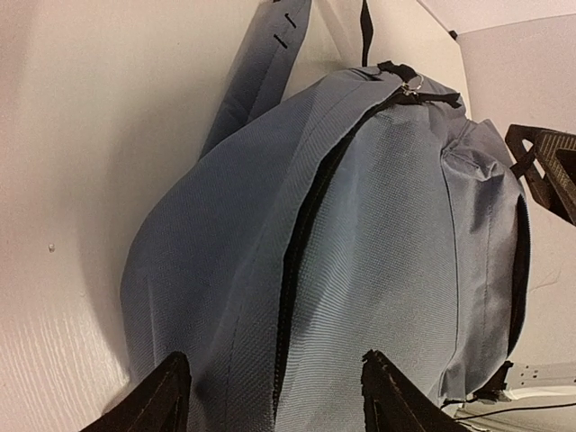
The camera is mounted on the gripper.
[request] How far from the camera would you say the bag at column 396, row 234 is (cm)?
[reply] 14.5 centimetres
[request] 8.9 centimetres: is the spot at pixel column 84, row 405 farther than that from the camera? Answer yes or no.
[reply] yes
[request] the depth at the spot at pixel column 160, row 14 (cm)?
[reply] 16.4 centimetres
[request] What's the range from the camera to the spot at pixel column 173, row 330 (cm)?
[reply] 10.8 centimetres
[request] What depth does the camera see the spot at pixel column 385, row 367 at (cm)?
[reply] 7.9 centimetres
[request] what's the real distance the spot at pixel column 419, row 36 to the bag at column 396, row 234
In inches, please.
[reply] 17.8 inches
